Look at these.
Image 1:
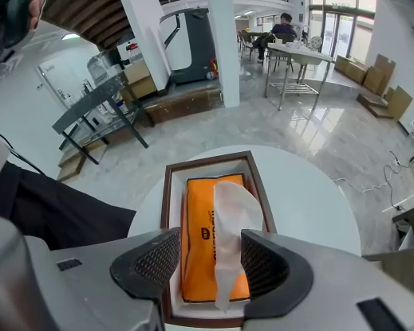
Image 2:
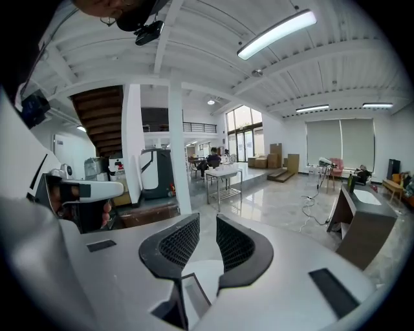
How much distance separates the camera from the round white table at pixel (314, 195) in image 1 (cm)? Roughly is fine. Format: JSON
{"value_cm": 19}

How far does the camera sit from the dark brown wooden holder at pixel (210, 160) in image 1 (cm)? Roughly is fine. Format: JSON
{"value_cm": 17}

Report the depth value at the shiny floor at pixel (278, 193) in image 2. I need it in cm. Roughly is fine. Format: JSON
{"value_cm": 225}

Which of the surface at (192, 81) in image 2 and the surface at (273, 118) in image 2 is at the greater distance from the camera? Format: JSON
{"value": "surface at (273, 118) in image 2"}

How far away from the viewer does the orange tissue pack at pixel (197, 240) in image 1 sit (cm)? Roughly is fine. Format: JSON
{"value_cm": 12}

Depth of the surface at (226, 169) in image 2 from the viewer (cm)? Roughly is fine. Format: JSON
{"value_cm": 220}

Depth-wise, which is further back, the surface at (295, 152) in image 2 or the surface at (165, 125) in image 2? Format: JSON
{"value": "surface at (165, 125) in image 2"}

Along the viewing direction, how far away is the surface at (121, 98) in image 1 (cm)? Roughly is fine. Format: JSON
{"value_cm": 148}

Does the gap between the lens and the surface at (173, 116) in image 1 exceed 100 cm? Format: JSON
{"value": true}

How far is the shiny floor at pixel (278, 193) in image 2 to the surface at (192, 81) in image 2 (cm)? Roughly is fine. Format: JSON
{"value_cm": 339}

